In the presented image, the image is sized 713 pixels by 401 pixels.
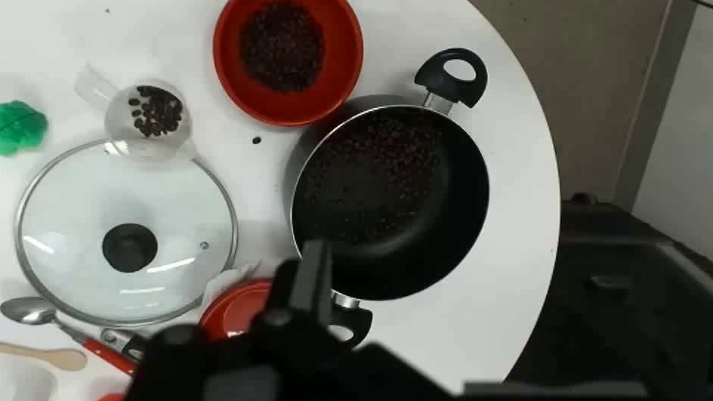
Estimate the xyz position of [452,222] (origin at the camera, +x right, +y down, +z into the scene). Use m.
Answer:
(0.132, 0.030, 0.757)

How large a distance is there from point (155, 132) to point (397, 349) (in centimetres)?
47.0

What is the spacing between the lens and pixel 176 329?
108mm

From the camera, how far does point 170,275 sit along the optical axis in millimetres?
704

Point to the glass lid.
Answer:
[81, 228]

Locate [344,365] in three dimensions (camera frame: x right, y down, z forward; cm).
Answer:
(-0.2, 2.8, 9.4)

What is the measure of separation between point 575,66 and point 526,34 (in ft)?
0.663

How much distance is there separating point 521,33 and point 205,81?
118.5cm

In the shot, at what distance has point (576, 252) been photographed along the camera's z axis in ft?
4.497

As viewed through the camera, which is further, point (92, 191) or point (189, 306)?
point (189, 306)

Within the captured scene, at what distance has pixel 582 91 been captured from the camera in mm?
1698

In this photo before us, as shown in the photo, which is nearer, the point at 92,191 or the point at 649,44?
the point at 92,191

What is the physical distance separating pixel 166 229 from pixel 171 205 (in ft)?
0.106

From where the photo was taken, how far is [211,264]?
715mm

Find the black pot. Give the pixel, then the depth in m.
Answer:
(445,221), 0.764 m

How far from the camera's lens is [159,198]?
0.668 m

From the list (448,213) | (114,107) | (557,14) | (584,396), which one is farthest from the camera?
(557,14)

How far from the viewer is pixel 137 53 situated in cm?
61.8

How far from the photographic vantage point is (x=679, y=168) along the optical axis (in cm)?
167.5
